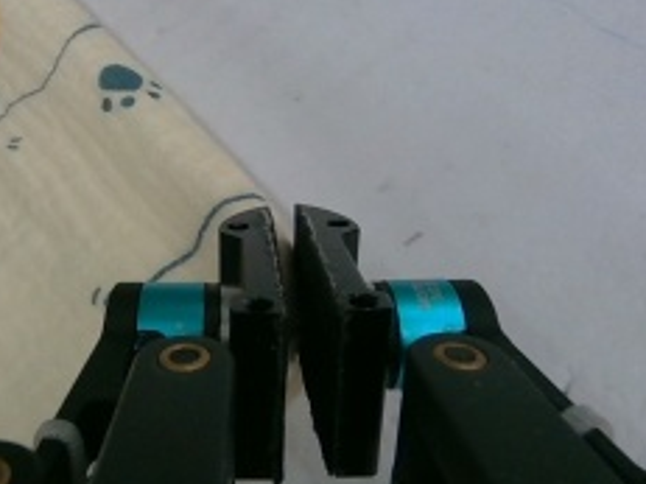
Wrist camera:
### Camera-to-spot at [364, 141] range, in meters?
0.153 m.

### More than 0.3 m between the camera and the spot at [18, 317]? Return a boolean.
False

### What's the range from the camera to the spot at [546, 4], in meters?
0.169 m.

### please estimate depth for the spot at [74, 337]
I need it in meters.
0.132 m.

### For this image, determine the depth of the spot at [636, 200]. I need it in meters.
0.143 m.

